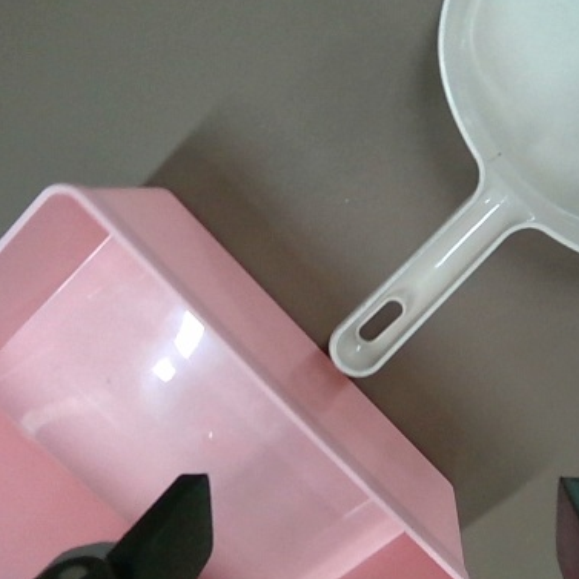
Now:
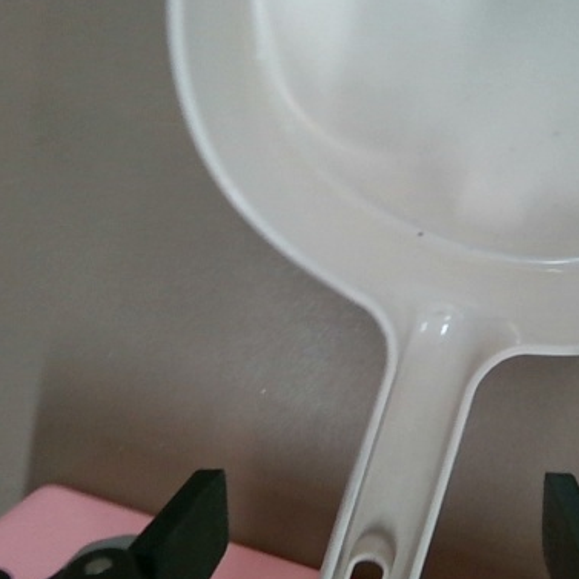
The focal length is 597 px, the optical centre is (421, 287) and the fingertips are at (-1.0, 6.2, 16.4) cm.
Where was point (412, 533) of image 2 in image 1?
[428, 306]
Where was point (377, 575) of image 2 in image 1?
[396, 315]
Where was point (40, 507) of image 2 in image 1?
[147, 198]
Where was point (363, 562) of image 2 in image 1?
[393, 302]
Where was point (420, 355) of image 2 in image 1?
[480, 211]
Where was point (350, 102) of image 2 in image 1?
[503, 57]
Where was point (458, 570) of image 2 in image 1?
[408, 400]
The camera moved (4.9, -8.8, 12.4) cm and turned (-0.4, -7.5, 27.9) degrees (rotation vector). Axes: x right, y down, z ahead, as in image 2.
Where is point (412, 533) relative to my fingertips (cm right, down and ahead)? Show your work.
Same point in image 1: (428, 306)
Lens distortion: small
Corrected for the turn = (428, 306) rotated by (0.4, 7.5, -27.9) degrees = (511, 278)
Shift in y = 278 - 533 = -255 px
Pixels from centre = 278 - 287 = -9 px
Depth = (focal length * move down - pixels from centre * move ahead) / shift = (597 * (-8.8) - (-9) * 12.4) / (-255) = (-5253.6 - (-111.6)) / (-255) = -5142 / (-255) = 20.2 cm
Right of the camera = (x - centre x) * depth / focal length = (412 - 421) * 20.2 / 597 = -0.3 cm
Down from the camera = (y - centre y) * depth / focal length = (533 - 287) * 20.2 / 597 = 8.3 cm
Offset = (right, down, depth) - fingertips = (-0.3, 8.3, 20.2) - (-1.0, 6.2, 16.4) = (0.7, 2.1, 3.8) cm
Between the fingers? no
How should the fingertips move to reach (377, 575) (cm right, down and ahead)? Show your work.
Same point in image 1: (396, 315)
Lens distortion: small
Corrected for the turn = (396, 315) rotated by (0.4, 7.5, -27.9) degrees = (486, 301)
Shift in y = 301 - 575 = -274 px
Pixels from centre = 301 - 287 = 14 px
Depth = (focal length * move down - pixels from centre * move ahead) / shift = (597 * (-8.8) - 14 * 12.4) / (-274) = (-5253.6 - 173.6) / (-274) = -5427.2 / (-274) = 19.8 cm
Right of the camera = (x - centre x) * depth / focal length = (377 - 421) * 19.8 / 597 = -1.5 cm
Down from the camera = (y - centre y) * depth / focal length = (575 - 287) * 19.8 / 597 = 9.6 cm
Offset = (right, down, depth) - fingertips = (-1.5, 9.6, 19.8) - (-1.0, 6.2, 16.4) = (-0.5, 3.4, 3.4) cm
Between the fingers? no
